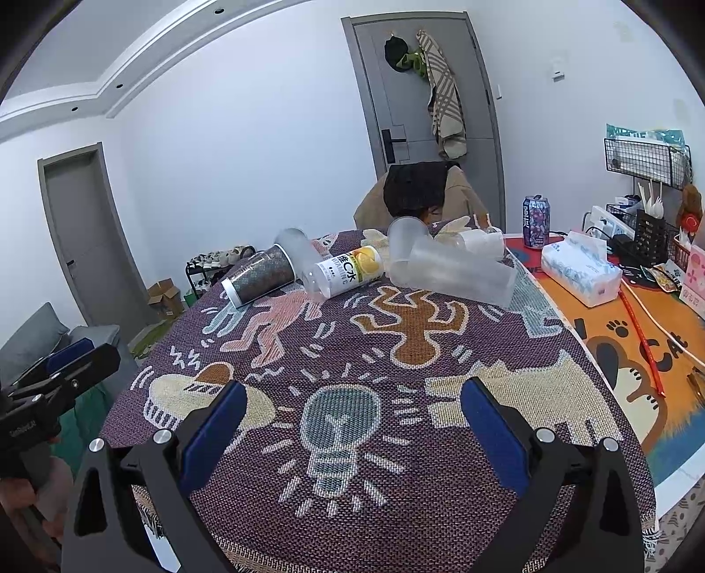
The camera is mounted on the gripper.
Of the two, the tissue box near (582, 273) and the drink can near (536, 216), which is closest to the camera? the tissue box
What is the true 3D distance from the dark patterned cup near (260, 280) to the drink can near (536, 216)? about 58.1 cm
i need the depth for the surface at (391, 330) about 35.0 cm
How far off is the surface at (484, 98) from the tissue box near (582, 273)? about 174.6 cm
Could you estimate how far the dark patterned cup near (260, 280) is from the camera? about 49.4 cm
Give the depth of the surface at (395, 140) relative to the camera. about 154.9 cm
